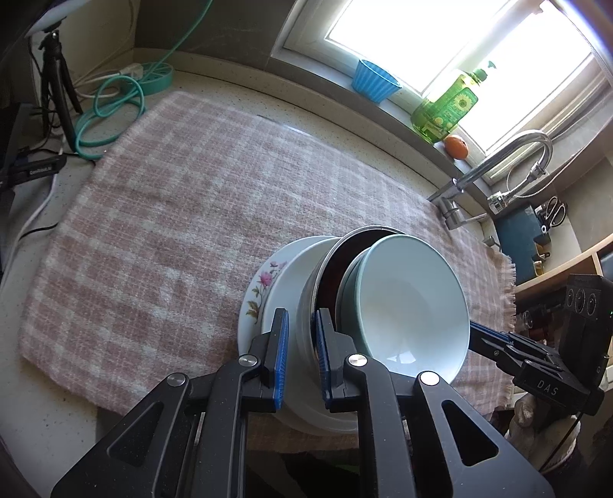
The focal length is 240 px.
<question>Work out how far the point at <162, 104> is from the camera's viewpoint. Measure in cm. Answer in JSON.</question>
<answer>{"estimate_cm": 25.2}</answer>
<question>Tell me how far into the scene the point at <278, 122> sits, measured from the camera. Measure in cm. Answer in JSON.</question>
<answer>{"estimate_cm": 39.0}</answer>
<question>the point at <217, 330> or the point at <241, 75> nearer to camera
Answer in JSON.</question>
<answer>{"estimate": "point at <217, 330>"}</answer>
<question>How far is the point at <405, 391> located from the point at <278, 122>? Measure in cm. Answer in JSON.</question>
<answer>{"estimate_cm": 44.5}</answer>
